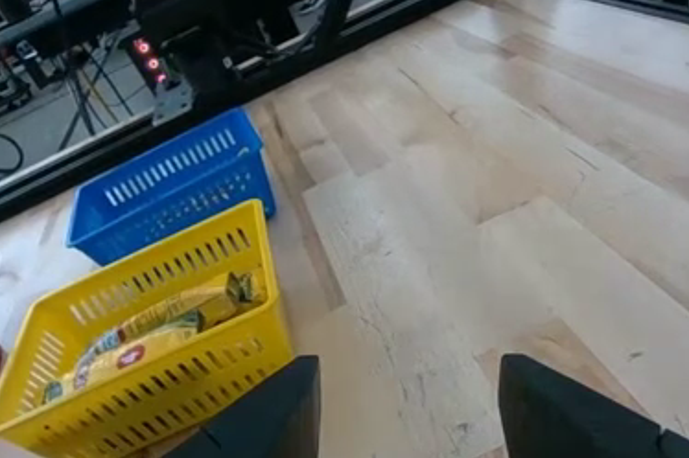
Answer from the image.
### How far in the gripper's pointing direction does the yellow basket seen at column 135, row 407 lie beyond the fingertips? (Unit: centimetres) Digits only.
15.0

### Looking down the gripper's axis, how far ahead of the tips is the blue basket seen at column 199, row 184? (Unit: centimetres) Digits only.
31.4

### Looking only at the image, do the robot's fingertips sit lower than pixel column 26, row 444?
no

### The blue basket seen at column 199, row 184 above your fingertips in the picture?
yes

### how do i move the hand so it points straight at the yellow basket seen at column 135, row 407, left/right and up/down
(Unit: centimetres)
left 11.9, then down 10.4

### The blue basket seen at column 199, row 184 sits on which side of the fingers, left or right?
left

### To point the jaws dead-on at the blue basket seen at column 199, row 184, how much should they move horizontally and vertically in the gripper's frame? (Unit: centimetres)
left 12.2, then down 2.9

